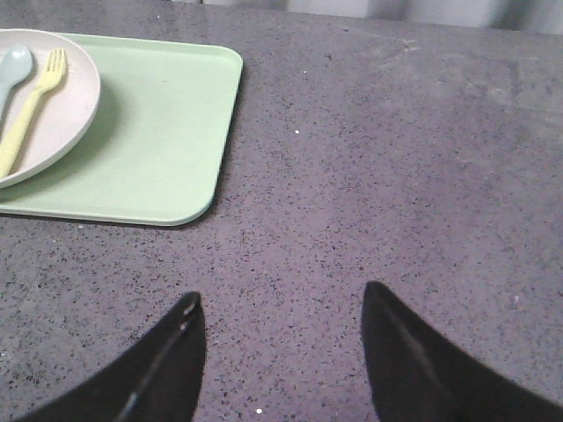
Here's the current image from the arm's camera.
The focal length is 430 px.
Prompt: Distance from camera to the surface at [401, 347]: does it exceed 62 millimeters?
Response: yep

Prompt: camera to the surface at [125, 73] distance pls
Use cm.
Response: approx. 47.7 centimeters

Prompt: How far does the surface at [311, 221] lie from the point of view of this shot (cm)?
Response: approx. 35.3 centimeters

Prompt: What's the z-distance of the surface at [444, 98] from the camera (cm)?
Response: approx. 47.6 centimeters

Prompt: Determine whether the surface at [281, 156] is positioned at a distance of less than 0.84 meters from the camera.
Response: yep

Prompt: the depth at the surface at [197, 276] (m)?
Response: approx. 0.314 meters

